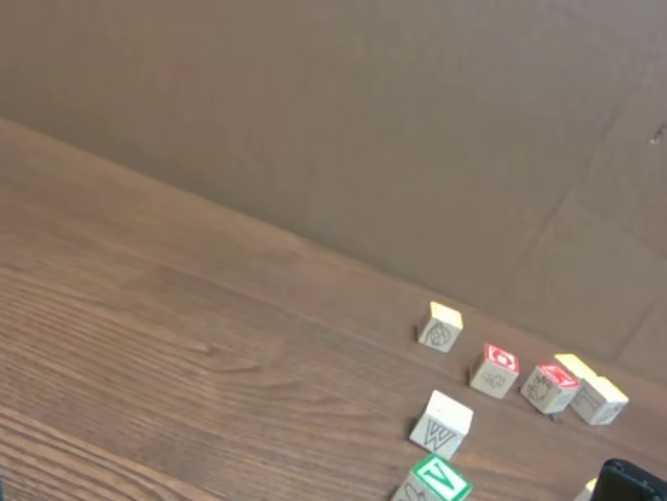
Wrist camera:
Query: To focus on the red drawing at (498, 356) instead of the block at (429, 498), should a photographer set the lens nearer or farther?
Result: farther
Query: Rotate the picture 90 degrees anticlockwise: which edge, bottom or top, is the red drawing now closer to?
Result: top
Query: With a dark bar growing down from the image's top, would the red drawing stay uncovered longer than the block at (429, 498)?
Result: no
